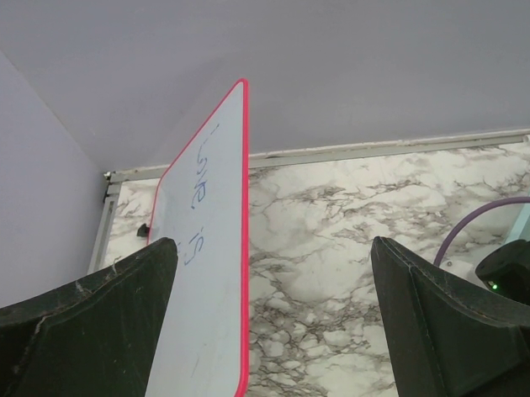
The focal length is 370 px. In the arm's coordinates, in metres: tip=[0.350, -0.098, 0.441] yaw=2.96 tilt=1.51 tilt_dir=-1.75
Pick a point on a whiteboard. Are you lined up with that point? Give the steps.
Whiteboard: at (199, 214)
Where the gripper would land if it went straight down: below the picture
Gap right in the picture ≈ -0.126 m
Gap up in the picture ≈ 0.193 m
Picture right, in the arm's axes = (cos(yaw), sin(yaw)) = (cos(2.96), sin(2.96)) = (-0.984, 0.181)
Picture up, in the arm's axes = (-sin(yaw), cos(yaw)) = (-0.181, -0.984)
Move = gap right × picture right + gap up × picture up = -0.126 × (-0.984, 0.181) + 0.193 × (-0.181, -0.984) = (0.089, -0.213) m
New position = tip + move = (0.350, -0.098) + (0.089, -0.213) = (0.439, -0.311) m
Length of the move = √(0.089² + (-0.213)²) = 0.231 m
Lined up (within 0.02 m)? 0.231 ≥ 0.02, so no
